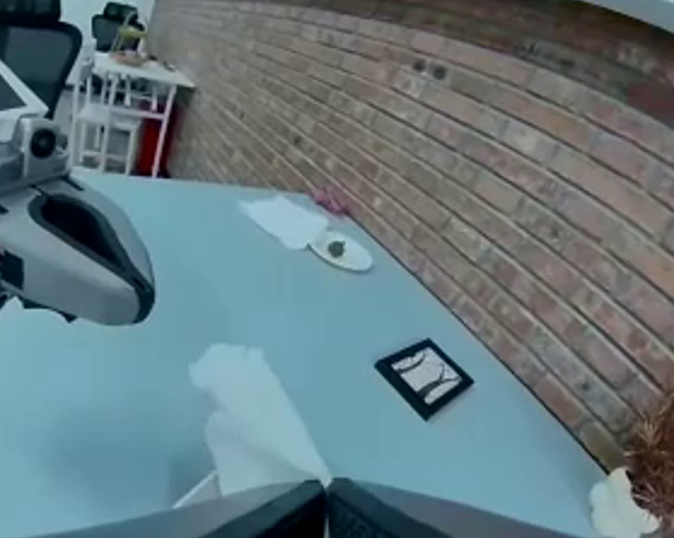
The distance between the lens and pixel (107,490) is 25.0 cm.
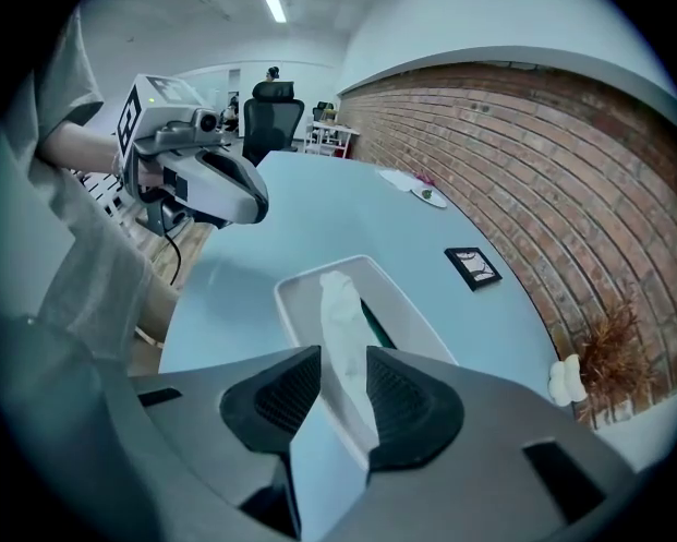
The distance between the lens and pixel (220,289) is 19.6 cm.
